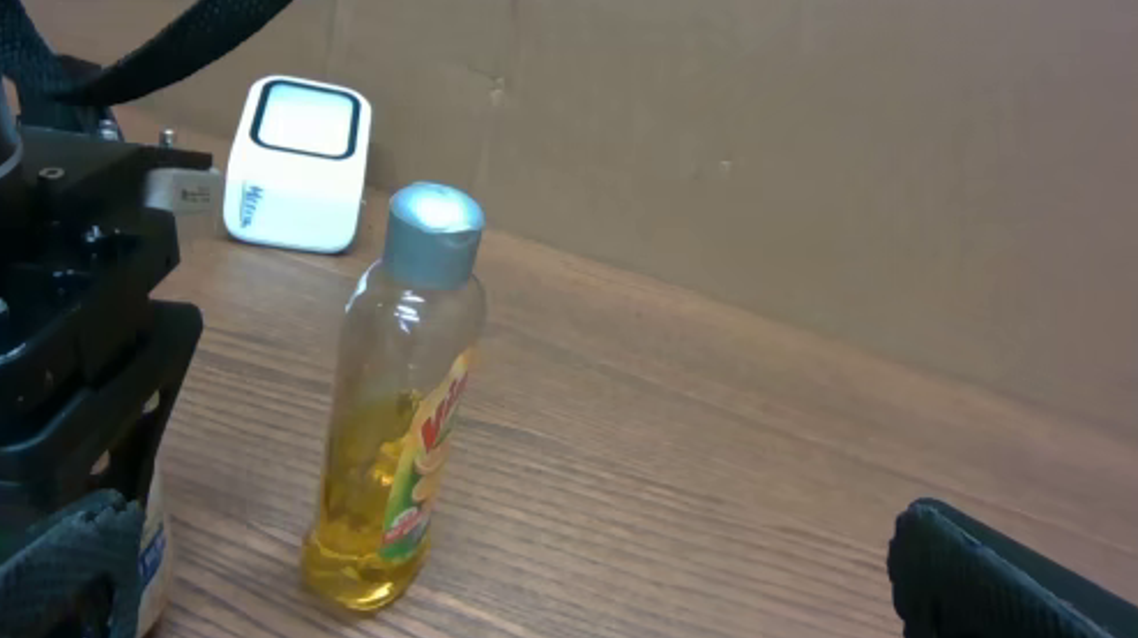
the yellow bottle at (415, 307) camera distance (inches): 9.5
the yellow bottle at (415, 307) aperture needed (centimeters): 4.1
